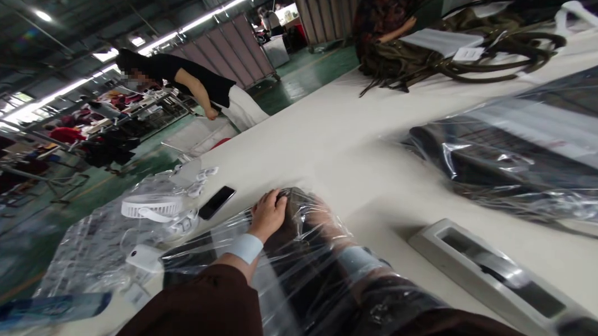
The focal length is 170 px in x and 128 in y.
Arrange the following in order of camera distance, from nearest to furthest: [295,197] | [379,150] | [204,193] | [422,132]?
[295,197], [422,132], [379,150], [204,193]

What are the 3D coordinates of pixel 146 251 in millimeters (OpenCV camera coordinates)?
(-496, 362, 519)

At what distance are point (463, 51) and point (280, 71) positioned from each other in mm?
4011

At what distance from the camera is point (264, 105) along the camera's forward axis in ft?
12.944

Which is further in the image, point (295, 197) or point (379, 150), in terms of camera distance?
point (379, 150)

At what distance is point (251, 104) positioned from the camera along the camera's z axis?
1220mm

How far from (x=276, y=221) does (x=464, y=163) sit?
16.75 inches

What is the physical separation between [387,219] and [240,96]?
1.265 m

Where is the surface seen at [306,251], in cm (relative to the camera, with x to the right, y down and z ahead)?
(1.3, 20.2, 32.1)

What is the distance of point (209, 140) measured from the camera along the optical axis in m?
1.606

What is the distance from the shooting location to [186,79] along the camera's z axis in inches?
38.50

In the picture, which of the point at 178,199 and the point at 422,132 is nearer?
the point at 422,132

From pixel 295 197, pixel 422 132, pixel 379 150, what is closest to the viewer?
pixel 295 197

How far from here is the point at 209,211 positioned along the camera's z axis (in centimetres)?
62.3

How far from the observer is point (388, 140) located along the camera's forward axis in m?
0.573

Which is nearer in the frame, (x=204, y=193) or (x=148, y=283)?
(x=148, y=283)

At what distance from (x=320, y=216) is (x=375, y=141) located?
0.383m

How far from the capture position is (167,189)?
0.804 metres

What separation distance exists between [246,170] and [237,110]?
2.622 feet

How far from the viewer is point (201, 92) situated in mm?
1048

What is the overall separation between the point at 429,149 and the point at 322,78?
4.187 meters

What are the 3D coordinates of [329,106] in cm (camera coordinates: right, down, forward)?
(14.2, -38.9, 84.2)

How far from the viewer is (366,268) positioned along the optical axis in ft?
0.892
